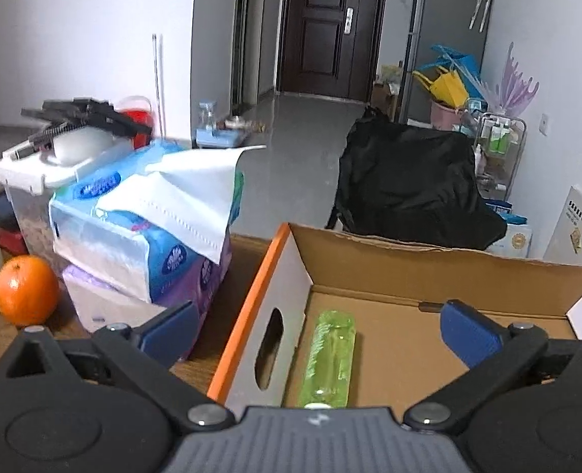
Tell me how far into the scene the spot at pixel [380, 107] sits, measured from the camera. Report lengths in m. Answer in JSON. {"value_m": 3.81}
distance from camera to the spot at pixel [433, 375]? Report lengths in m. Answer in JSON. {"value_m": 0.28}
Guess how far the spot at pixel [74, 126] is from the lens. Report lengths in m. Answer in JSON. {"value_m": 0.27}
